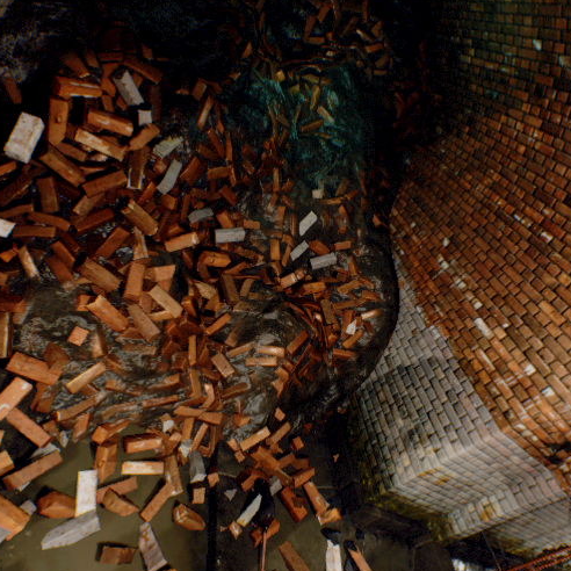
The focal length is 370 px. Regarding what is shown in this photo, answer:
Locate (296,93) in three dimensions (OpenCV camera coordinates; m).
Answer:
(0.15, -2.36, 4.76)

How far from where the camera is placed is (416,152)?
615cm

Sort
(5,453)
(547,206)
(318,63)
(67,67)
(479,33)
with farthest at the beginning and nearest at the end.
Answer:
(318,63) > (479,33) > (547,206) > (67,67) > (5,453)

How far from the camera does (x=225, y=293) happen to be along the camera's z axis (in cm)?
385

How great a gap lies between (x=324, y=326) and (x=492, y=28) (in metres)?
3.81

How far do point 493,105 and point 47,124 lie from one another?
4.58 metres

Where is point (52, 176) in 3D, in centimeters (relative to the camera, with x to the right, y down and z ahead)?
(-172, -79, 290)

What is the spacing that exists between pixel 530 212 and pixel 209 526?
4.33 m

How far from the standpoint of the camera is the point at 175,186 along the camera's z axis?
347 centimetres

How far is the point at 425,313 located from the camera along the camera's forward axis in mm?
4487

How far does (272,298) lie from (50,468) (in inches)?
91.5

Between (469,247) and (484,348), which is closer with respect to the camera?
(484,348)

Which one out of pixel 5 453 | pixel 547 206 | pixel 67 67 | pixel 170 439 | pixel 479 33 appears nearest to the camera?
pixel 5 453

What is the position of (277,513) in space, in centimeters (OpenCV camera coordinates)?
(-7, 223, 349)

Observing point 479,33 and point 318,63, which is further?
point 318,63

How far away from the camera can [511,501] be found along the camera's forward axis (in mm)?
3866

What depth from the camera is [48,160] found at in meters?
2.69

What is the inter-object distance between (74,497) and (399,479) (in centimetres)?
287

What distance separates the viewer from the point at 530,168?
3.87 metres

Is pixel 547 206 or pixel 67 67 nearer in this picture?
pixel 67 67

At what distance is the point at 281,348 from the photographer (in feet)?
12.4

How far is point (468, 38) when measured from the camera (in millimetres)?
4697

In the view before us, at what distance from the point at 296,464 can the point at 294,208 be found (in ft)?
9.70
